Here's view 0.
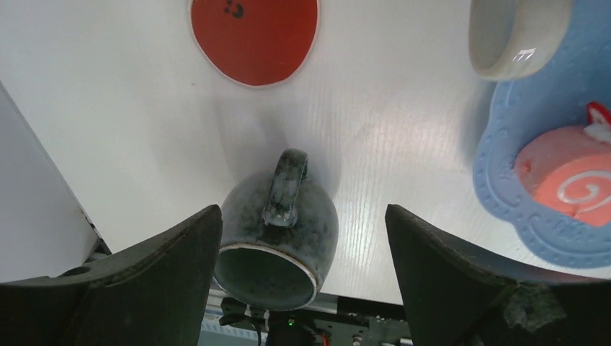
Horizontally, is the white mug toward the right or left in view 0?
Right.
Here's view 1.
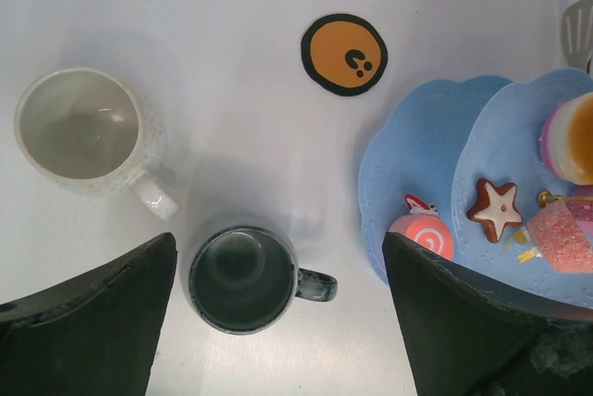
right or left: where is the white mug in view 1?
Left.
